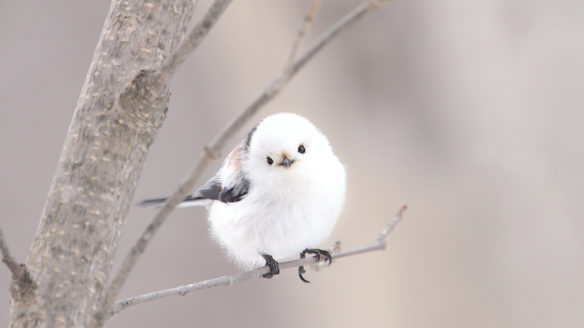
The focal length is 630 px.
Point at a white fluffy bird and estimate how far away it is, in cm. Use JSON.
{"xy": [274, 195], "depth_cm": 25.6}
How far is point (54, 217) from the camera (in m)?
0.19
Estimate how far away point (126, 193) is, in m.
0.20
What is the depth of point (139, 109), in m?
0.20
